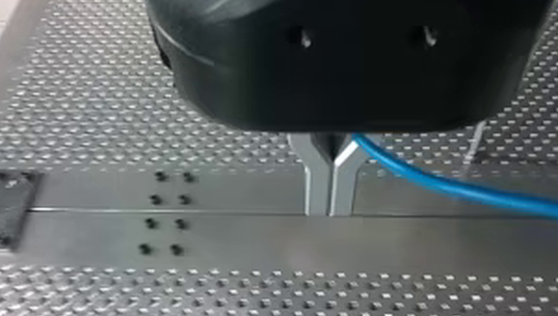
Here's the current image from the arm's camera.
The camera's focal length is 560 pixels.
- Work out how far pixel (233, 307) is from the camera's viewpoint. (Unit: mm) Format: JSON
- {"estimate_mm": 507}
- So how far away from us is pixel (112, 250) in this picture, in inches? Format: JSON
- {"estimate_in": 21.7}
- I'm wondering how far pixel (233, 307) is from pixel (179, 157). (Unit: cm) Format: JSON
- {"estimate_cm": 19.4}
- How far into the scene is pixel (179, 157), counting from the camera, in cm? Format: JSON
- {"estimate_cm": 62.7}
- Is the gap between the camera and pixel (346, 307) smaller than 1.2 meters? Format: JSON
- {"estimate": true}
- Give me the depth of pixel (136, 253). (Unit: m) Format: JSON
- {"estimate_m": 0.548}
